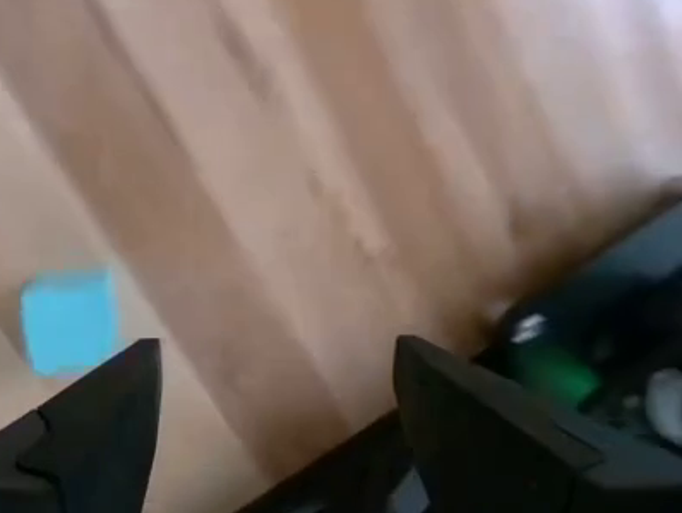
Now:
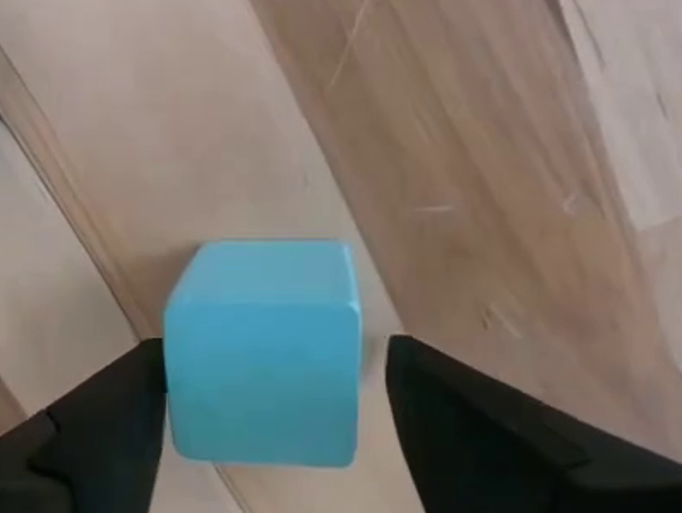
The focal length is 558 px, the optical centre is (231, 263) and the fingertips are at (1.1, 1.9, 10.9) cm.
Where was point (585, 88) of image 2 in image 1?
[204, 178]
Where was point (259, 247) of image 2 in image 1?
[65, 272]
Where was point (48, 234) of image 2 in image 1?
out of view
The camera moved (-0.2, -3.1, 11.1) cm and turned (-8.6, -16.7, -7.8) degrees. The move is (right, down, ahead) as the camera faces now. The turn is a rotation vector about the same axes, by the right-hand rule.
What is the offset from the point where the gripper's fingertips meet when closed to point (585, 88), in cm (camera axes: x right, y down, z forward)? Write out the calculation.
Match in image 1: (204, 178)
Lens distortion: small
Corrected for the turn = (204, 178) rotated by (8.6, 16.7, 7.8) degrees = (390, 93)
Disparity in x = 390 − 585 = -195 px
Pixels from centre = 390 − 231 = 159 px
Depth = (focal length × move right − pixels from centre × move ahead) ÷ disparity = (558 × (-0.2) − 159 × 11.1) ÷ (-195) = (-111.6 − 1764.9) ÷ (-195) = -1876.5 ÷ (-195) = 9.6 cm
Right of the camera = (x − centre x) × depth ÷ focal length = (585 − 231) × 9.6 ÷ 558 = 6.1 cm
Down from the camera = (y − centre y) × depth ÷ focal length = (88 − 263) × 9.6 ÷ 558 = -3.0 cm
From the fingertips = (right, down, depth) − fingertips = (6.1, -3.0, 9.6) − (1.1, 1.9, 10.9) = (5.0, -4.9, -1.3) cm
Would closing now pinch that exact spot? no
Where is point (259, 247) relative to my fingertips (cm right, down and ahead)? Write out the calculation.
Match in image 1: (65, 272)
Lens distortion: small
Corrected for the turn = (65, 272) rotated by (8.6, 16.7, 7.8) degrees = (237, 178)
Disparity in y = 178 − 247 = -69 px
Pixels from centre = 178 − 263 = -85 px
Depth = (focal length × move down − pixels from centre × move ahead) ÷ disparity = (558 × (-3.1) − (-85) × 11.1) ÷ (-69) = (-1729.8 − (-943.5)) ÷ (-69) = -786.3 ÷ (-69) = 11.4 cm
Right of the camera = (x − centre x) × depth ÷ focal length = (259 − 231) × 11.4 ÷ 558 = 0.6 cm
Down from the camera = (y − centre y) × depth ÷ focal length = (247 − 263) × 11.4 ÷ 558 = -0.3 cm
From the fingertips = (right, down, depth) − fingertips = (0.6, -0.3, 11.4) − (1.1, 1.9, 10.9) = (-0.5, -2.2, 0.5) cm
Would closing now pinch that exact spot? no
